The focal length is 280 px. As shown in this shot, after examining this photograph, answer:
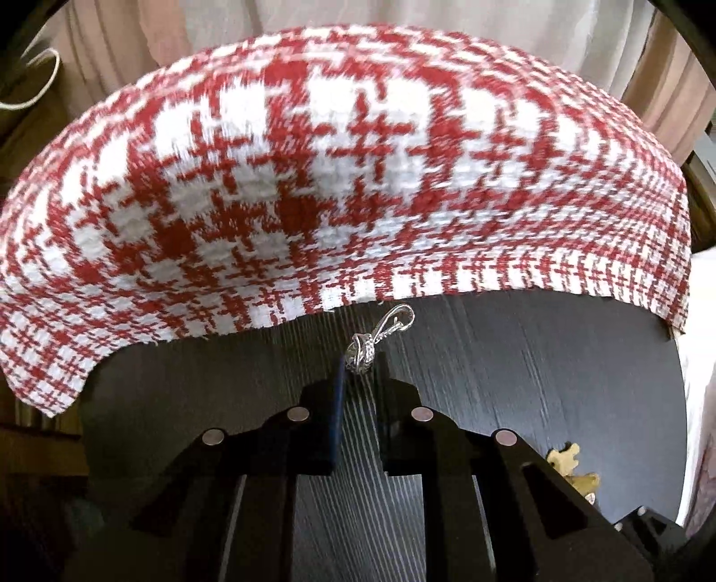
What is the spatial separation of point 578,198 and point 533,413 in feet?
0.412

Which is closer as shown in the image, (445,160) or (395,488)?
(445,160)

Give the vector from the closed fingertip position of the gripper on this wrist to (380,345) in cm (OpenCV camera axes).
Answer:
(1.4, -0.6, 1.6)

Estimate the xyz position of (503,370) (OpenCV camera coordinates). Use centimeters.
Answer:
(8.6, 4.6, 14.0)

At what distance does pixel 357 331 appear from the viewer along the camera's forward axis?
15.1 centimetres

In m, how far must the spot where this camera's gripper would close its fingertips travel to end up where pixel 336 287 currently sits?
0.042

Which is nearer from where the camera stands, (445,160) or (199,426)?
(445,160)

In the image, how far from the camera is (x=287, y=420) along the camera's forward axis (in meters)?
0.077

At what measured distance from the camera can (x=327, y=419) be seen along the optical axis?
0.262 feet

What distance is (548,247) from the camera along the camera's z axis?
0.488 feet

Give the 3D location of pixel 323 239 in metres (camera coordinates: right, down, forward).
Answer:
(-0.013, -0.021, 0.110)

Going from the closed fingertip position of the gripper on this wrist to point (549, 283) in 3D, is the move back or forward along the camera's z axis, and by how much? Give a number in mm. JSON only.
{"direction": "forward", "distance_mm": 28}

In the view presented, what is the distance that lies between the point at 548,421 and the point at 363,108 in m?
0.184

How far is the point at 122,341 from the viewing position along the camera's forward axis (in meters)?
0.137

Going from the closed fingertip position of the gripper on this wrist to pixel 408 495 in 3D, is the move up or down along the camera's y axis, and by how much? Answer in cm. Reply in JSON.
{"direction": "down", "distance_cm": 7.1}

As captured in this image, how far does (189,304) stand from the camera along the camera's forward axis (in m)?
0.127

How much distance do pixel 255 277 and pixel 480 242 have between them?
115 millimetres

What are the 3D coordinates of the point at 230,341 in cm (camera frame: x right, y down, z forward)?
(-7.2, 2.9, 14.7)

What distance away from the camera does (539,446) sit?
11.9cm

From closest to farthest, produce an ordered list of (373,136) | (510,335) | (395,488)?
(373,136) → (395,488) → (510,335)

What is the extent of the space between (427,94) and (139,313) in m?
0.166

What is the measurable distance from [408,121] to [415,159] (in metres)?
0.015

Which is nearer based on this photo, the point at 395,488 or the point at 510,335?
the point at 395,488

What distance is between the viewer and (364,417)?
0.431 ft

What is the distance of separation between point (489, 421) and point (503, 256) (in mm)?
98

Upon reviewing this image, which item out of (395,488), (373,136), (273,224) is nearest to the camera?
(373,136)

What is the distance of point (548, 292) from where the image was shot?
0.526ft
